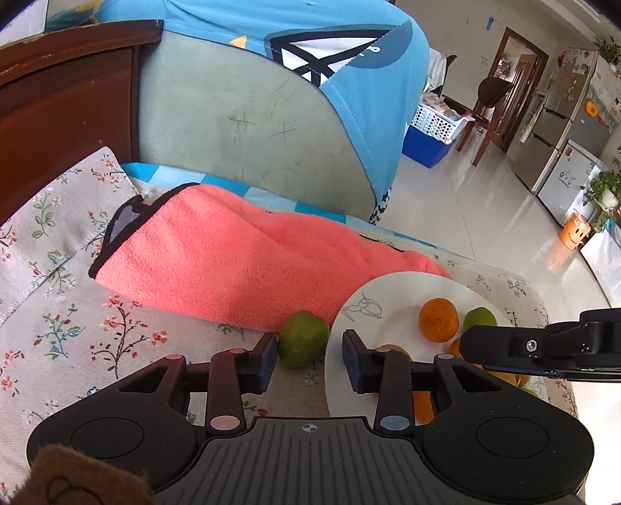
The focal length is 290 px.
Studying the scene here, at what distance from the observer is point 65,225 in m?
0.180

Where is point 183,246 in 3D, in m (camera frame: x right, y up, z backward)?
(-0.086, 0.015, -0.181)

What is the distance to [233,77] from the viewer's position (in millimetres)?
243

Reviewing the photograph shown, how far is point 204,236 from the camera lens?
0.191 meters

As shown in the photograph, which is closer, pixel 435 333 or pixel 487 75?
pixel 435 333

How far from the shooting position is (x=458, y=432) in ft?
0.173

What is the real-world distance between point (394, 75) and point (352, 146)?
0.279 feet

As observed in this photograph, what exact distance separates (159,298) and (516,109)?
509.6 cm

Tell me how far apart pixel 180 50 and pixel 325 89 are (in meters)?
0.172

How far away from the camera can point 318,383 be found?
0.166 metres

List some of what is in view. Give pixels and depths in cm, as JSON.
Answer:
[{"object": "folded pink towel", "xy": [232, 256], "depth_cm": 18.9}, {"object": "blue cover", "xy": [368, 103], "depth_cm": 23.8}, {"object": "green lime", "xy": [303, 343], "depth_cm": 16.1}]

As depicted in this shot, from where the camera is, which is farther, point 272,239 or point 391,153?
point 391,153

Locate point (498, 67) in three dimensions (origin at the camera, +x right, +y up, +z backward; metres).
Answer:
(2.942, 3.165, -3.009)

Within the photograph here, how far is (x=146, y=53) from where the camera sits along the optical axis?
22.7 centimetres

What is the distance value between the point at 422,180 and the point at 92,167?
4.707 ft

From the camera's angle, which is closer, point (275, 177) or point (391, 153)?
point (391, 153)

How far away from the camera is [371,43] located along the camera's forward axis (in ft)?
0.653

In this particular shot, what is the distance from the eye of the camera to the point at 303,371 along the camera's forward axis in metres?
0.170
